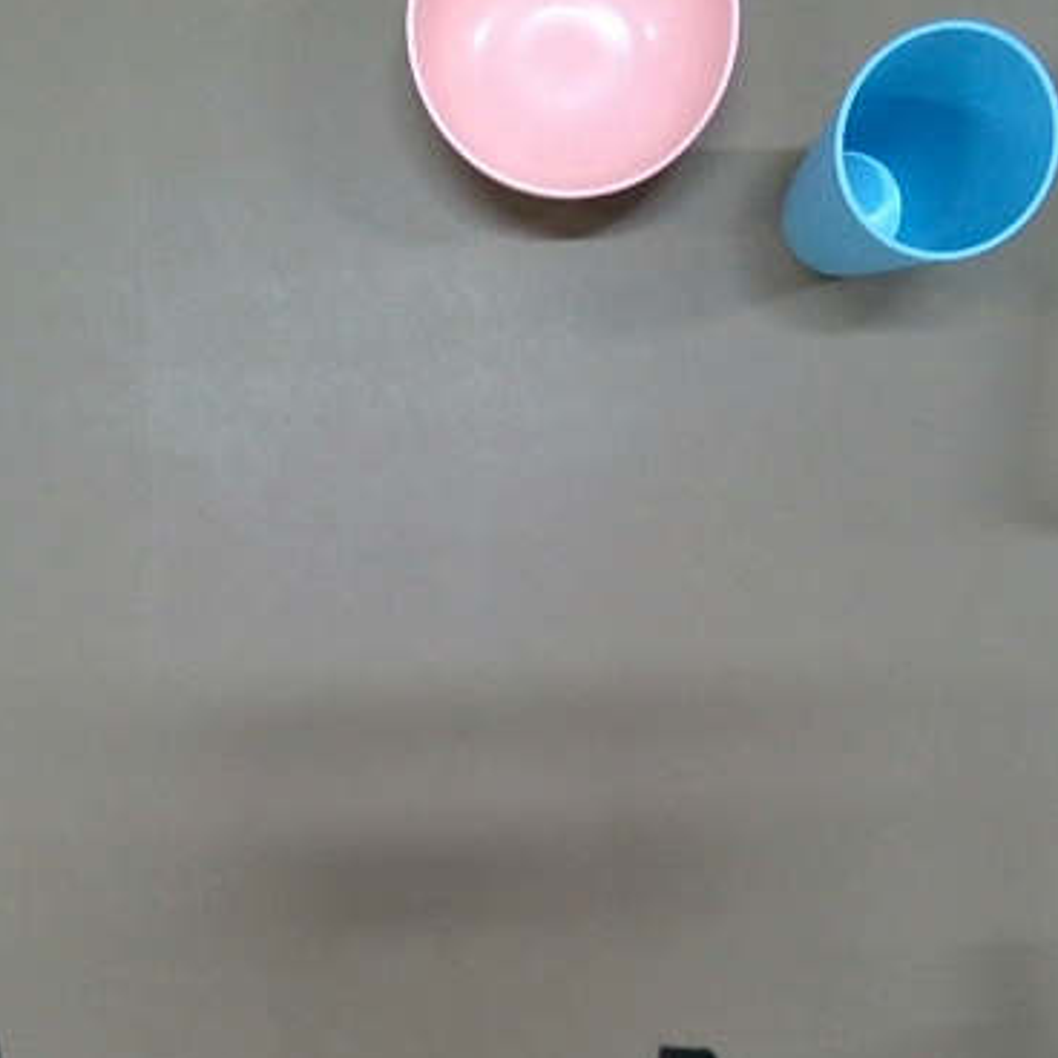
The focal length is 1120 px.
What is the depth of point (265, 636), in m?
0.541
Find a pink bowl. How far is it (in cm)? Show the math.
Location: (567, 79)
Edges: (418, 84), (725, 84)
Apparent size = 725 - 418 = 307 px
True size ~ 12.7 cm
Distance from the camera = focal length * true size / apparent size = 1120 * 12.7 / 307 = 46.3 cm
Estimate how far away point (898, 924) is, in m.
0.559
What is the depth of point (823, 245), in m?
0.473
